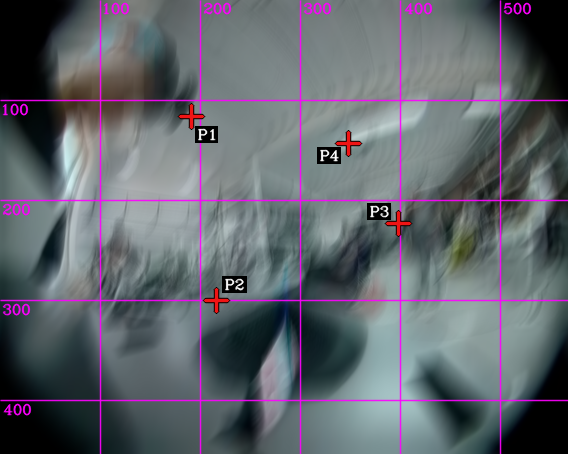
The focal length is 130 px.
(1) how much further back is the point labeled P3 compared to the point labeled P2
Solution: around 1.17 meters
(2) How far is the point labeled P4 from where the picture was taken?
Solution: around 2.07 meters
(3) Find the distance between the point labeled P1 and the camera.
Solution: around 1.16 meters
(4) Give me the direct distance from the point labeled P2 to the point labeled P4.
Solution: around 4.98 meters
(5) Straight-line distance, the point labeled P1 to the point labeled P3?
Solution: around 6.83 meters
